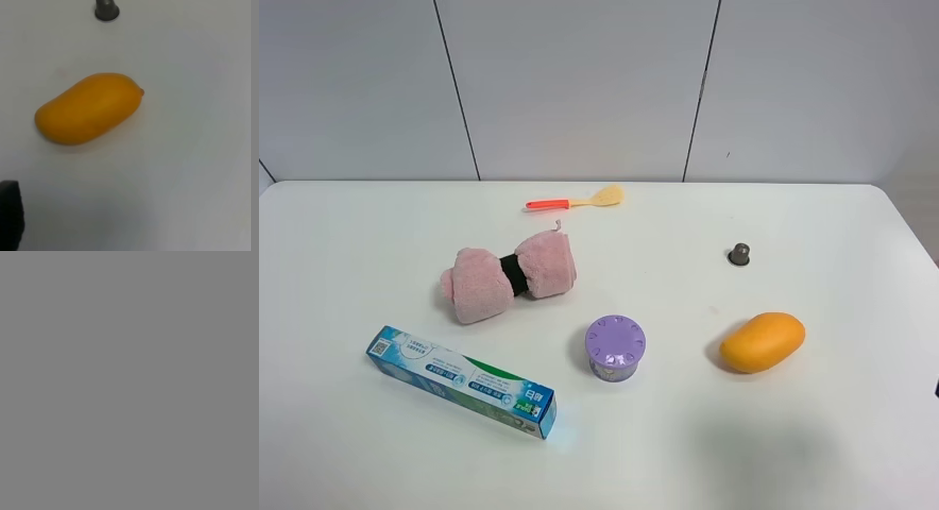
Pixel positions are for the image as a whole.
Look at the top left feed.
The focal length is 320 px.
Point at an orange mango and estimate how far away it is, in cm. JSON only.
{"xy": [89, 107], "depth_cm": 34.0}
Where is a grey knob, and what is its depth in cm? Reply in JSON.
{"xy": [106, 8], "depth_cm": 44.5}
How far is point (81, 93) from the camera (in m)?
0.348
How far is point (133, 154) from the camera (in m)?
0.369
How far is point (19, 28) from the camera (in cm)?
46.2
